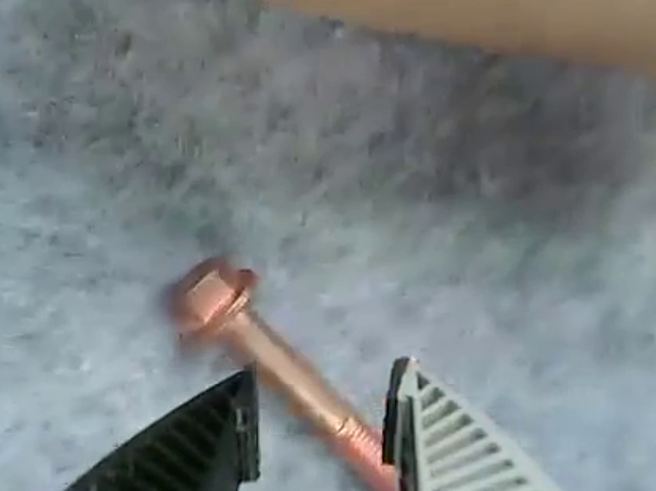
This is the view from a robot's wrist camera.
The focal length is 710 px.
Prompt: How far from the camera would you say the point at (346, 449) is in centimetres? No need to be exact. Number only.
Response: 15

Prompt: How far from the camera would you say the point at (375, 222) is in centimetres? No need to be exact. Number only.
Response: 15

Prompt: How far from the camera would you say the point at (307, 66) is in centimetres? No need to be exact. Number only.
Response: 15

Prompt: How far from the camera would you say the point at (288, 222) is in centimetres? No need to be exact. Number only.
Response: 15

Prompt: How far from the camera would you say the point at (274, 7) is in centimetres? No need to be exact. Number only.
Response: 15

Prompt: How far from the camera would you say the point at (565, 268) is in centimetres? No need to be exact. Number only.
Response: 16

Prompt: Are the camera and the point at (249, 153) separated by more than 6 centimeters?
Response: Yes.

